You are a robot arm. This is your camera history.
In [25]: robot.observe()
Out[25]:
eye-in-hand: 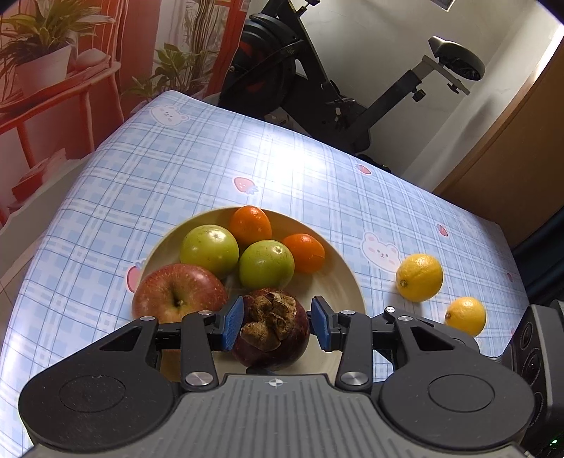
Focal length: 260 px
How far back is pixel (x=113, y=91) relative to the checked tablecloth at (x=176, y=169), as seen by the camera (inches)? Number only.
9.3
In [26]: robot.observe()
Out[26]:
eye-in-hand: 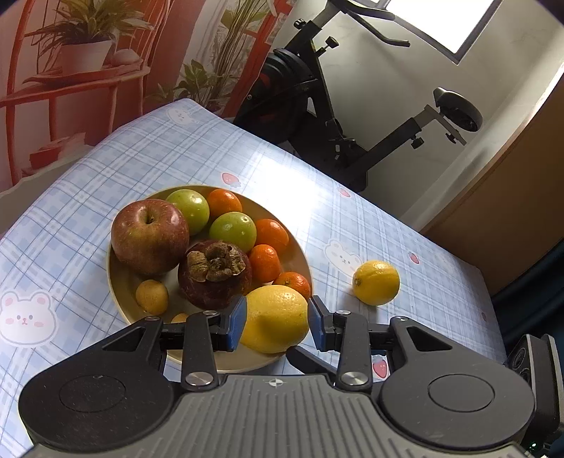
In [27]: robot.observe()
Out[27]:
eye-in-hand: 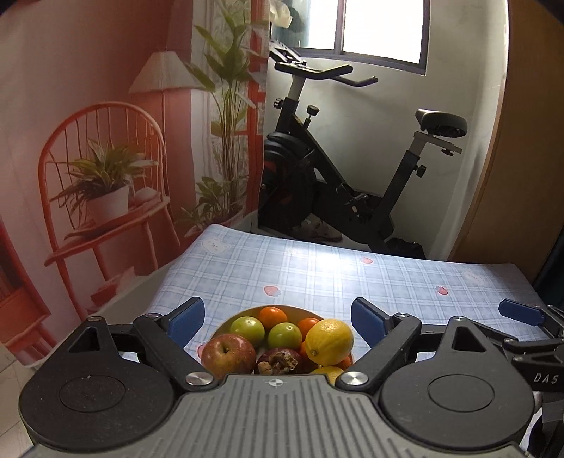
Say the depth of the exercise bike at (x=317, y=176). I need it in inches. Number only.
47.3
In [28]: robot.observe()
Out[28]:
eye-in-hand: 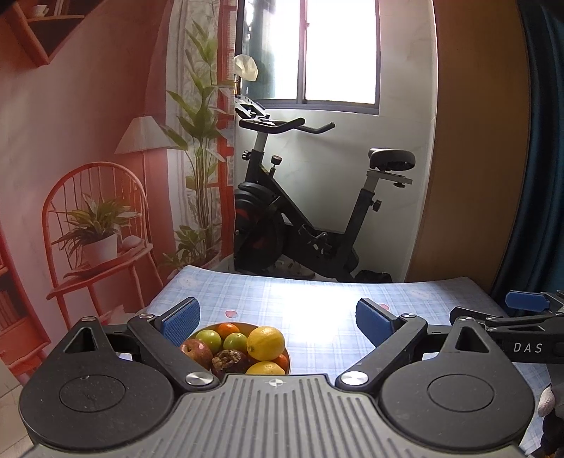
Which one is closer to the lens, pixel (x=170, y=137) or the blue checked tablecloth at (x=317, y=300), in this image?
blue checked tablecloth at (x=317, y=300)
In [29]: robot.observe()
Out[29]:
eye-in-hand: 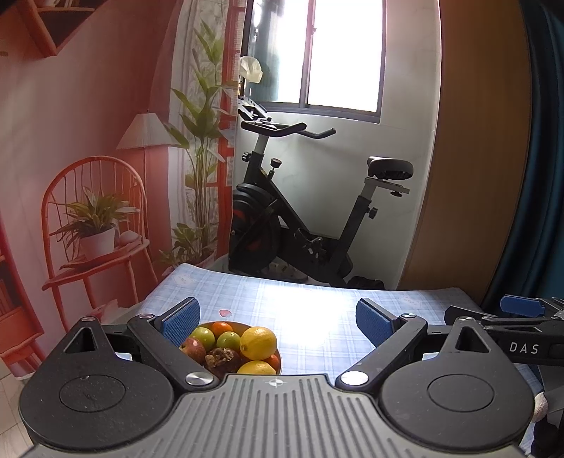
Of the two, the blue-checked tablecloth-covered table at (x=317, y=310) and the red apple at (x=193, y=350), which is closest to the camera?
red apple
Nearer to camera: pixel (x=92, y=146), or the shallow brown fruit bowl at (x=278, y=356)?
shallow brown fruit bowl at (x=278, y=356)
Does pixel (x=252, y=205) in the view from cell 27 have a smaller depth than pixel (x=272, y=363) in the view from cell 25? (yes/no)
No.
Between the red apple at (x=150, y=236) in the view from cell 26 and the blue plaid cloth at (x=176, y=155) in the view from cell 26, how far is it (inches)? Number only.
7.7
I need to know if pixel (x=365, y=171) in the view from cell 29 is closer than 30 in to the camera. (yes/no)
No.
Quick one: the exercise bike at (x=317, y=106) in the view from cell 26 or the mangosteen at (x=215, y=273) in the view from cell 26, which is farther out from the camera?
exercise bike
